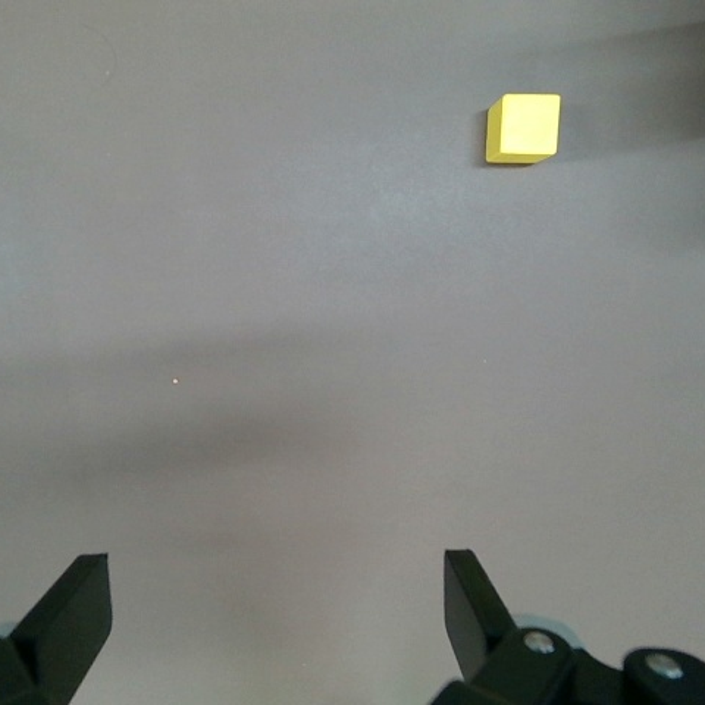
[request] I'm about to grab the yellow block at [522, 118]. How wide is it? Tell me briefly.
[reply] Around 6.0 centimetres, I'd say.
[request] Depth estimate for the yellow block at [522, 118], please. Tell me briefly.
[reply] Close to 48.6 centimetres.
